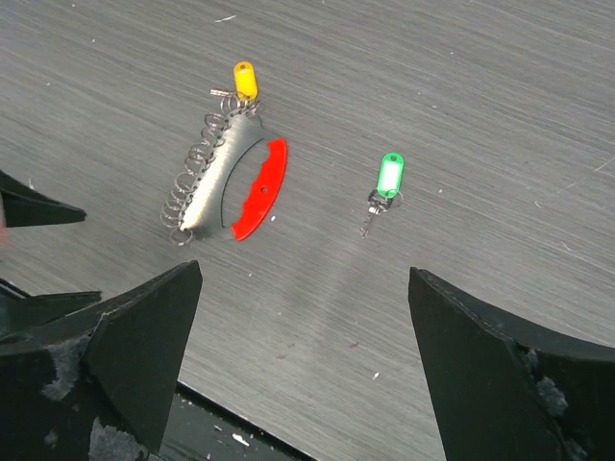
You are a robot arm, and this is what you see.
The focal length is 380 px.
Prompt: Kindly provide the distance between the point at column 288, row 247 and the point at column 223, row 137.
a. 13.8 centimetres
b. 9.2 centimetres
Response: a

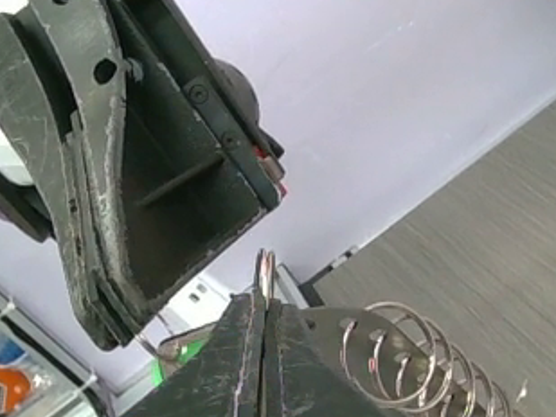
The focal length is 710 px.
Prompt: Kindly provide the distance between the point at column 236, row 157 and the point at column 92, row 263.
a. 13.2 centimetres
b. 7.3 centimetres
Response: b

